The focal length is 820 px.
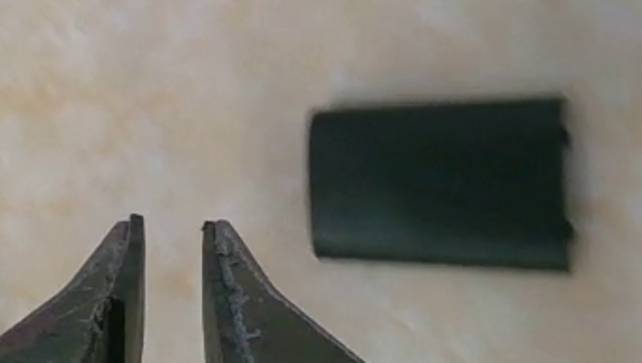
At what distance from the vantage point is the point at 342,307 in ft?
0.733

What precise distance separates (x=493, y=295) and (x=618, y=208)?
35 mm

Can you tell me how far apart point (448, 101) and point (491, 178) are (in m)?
0.023

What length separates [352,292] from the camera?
22.1cm

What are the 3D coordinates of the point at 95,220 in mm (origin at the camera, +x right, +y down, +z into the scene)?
(-77, 13, 272)

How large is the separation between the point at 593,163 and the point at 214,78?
0.108m

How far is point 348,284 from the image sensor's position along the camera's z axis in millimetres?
222

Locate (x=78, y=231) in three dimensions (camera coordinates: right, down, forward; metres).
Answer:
(-0.084, 0.018, 0.277)

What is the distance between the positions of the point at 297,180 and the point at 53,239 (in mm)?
106

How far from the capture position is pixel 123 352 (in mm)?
93

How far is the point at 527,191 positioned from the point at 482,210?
0.011m

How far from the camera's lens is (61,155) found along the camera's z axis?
0.918ft

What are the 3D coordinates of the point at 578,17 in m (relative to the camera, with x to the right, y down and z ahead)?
(0.056, -0.036, 0.188)

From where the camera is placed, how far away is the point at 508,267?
0.646ft

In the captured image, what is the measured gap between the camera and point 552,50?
19.2 centimetres

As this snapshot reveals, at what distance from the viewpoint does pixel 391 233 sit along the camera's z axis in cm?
20.8

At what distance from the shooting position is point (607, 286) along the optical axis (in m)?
0.189
